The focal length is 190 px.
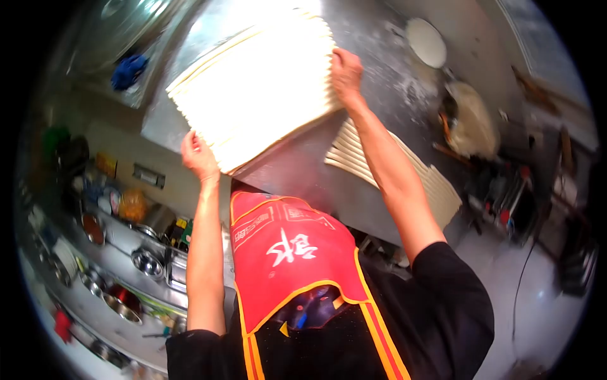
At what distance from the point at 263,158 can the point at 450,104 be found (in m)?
0.691

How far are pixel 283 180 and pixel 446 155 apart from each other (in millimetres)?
685

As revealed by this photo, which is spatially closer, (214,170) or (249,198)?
(214,170)

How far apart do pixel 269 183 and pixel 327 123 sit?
24.9 cm

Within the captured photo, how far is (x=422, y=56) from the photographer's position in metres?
0.421

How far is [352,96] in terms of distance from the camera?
15.06 inches

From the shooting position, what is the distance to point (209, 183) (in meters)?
0.399

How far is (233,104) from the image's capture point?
0.410 metres

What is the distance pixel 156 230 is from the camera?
1.003m

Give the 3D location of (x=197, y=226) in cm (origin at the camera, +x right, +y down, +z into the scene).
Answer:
(-24.2, 6.6, 36.6)

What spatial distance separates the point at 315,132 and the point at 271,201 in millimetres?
226

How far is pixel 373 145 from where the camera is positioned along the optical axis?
0.371m

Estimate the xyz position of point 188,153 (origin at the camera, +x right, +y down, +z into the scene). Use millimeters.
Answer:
(-274, -98, 371)

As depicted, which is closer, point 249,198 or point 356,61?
point 356,61

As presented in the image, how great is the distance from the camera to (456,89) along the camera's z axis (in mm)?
468

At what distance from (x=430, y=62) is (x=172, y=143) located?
0.858 meters

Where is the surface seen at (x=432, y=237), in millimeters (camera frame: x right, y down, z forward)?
(189, 62, 249)

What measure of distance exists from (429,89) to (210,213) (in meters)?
0.801

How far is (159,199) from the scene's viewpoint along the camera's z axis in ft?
3.996

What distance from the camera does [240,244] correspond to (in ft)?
1.364
